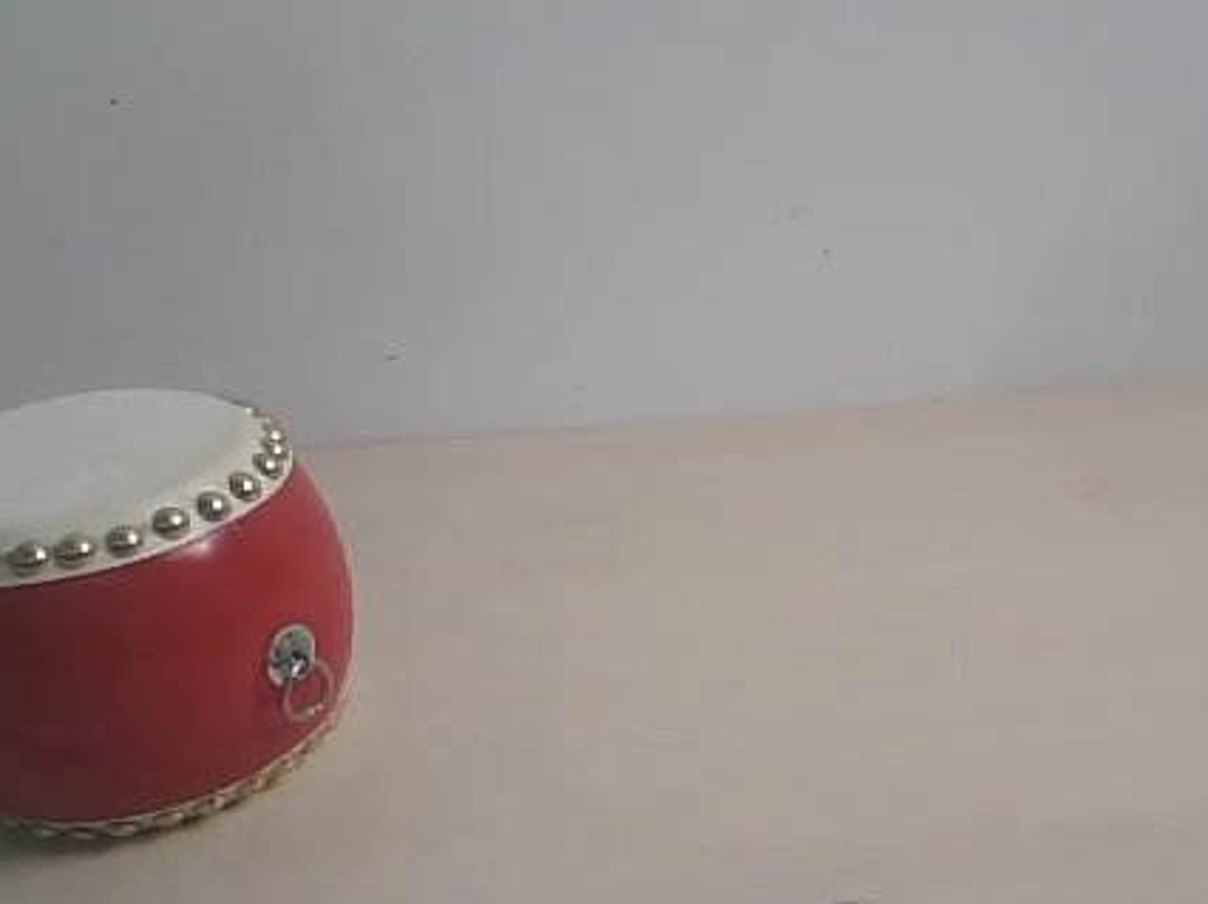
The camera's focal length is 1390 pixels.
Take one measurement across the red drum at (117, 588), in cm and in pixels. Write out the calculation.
True span ≈ 13.9 cm
Opposite edges: (117, 392), (117, 834)
Span in pixels = 834 - 392 = 442 px
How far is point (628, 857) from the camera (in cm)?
40.3
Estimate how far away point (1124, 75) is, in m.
0.60
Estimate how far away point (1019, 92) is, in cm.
60.3
